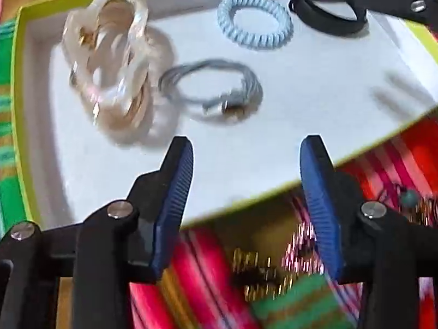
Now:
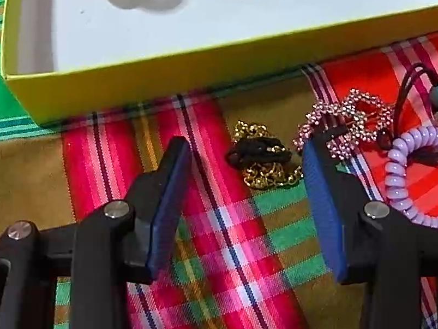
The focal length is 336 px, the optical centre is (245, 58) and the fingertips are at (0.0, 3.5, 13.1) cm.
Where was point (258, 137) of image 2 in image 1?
[253, 263]
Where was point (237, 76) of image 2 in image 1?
[231, 211]
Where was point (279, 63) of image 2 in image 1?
[266, 195]
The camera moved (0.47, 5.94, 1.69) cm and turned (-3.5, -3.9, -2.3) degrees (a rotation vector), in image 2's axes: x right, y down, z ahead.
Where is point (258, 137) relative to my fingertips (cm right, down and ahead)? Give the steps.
Match in image 1: (253, 263)
Lens distortion: too large to triangulate
Estimated depth: about 12.5 cm
Right of the camera = (x - centre x) * depth / focal length = (258 - 245) * 12.5 / 336 = 0.5 cm
Down from the camera = (y - centre y) * depth / focal length = (137 - 58) * 12.5 / 336 = 2.9 cm
From the fingertips = (right, down, depth) - fingertips = (0.5, 2.9, 12.5) - (0.0, 3.5, 13.1) = (0.5, -0.6, -0.6) cm
Would closing now pinch that exact spot? yes
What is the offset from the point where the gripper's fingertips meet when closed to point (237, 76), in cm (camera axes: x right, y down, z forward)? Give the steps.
Match in image 1: (231, 211)
Lens distortion: too large to triangulate
Estimated depth: about 14.1 cm
Right of the camera = (x - centre x) * depth / focal length = (237 - 245) * 14.1 / 336 = -0.3 cm
Down from the camera = (y - centre y) * depth / focal length = (76 - 58) * 14.1 / 336 = 0.8 cm
From the fingertips = (right, down, depth) - fingertips = (-0.3, 0.8, 14.1) - (0.0, 3.5, 13.1) = (-0.3, -2.7, 1.0) cm
Would closing now pinch that exact spot? no
